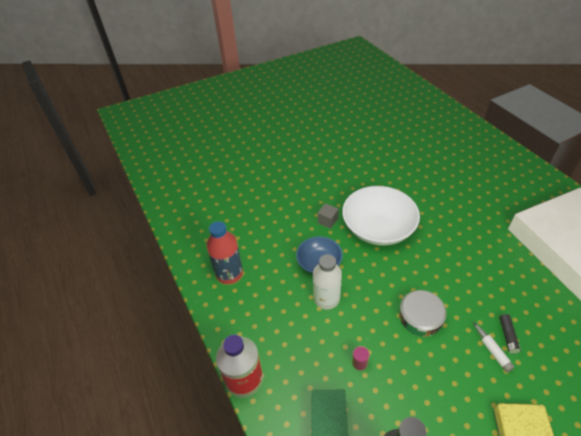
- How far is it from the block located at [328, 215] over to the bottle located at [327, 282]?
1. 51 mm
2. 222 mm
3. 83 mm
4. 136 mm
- 2.
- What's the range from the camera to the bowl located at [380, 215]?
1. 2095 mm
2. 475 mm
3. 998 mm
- 3.
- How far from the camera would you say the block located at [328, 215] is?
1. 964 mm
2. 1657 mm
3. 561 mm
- 1.
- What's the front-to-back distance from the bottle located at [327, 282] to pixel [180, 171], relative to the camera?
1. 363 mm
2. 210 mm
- 1.
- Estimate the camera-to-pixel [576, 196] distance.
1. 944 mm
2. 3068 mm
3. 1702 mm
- 1.
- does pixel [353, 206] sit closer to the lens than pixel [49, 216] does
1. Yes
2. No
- 1.
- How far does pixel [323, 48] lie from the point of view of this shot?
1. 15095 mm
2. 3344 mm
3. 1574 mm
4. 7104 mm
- 3.
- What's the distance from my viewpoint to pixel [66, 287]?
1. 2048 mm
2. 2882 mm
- 1.
